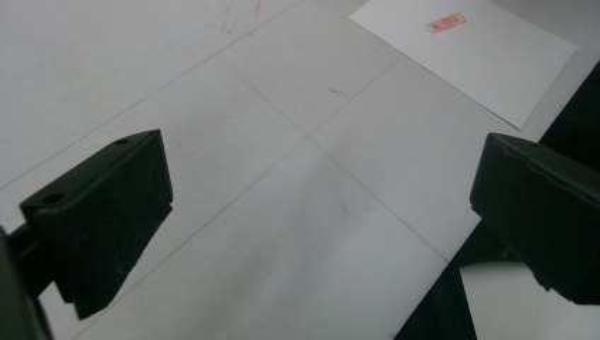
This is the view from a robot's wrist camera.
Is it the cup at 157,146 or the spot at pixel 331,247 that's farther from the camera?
I can't spot any cup.
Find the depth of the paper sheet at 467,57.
The camera is 9.1 inches from the paper sheet at 467,57.
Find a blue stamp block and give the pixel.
The camera can't see the blue stamp block from here.
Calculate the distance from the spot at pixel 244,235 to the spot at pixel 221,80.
That's roughly 4.3 inches.
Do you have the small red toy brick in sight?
no
